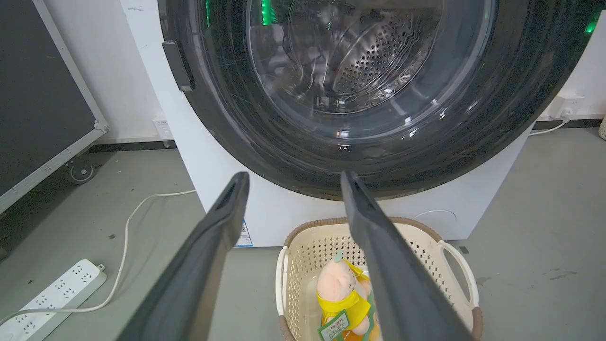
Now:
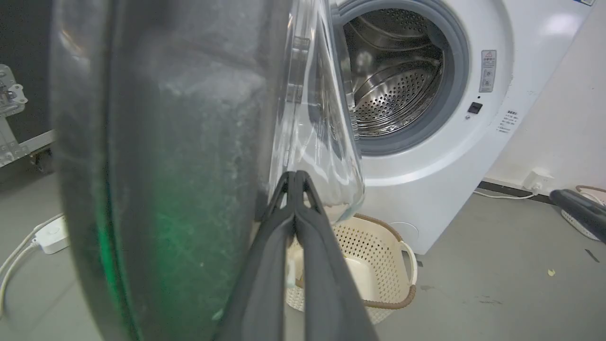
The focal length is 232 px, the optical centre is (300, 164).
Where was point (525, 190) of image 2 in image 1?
[553, 119]
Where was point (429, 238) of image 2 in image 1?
[470, 220]
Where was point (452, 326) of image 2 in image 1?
[528, 324]
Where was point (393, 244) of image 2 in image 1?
[429, 245]
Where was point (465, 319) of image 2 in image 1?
[540, 309]
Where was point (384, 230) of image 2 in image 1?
[413, 229]
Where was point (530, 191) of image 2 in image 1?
[559, 119]
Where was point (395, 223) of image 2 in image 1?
[424, 214]
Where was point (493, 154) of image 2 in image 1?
hidden
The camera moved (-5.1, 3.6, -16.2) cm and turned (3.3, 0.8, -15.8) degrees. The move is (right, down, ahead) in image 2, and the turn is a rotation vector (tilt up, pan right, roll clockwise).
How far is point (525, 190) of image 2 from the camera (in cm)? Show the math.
Same point in image 1: (553, 119)
Lens distortion: too large to triangulate
Depth by eye ~ 107.3 cm
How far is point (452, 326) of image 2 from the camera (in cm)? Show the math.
Same point in image 1: (528, 324)
Lens distortion: too large to triangulate
Depth by eye ~ 56.1 cm
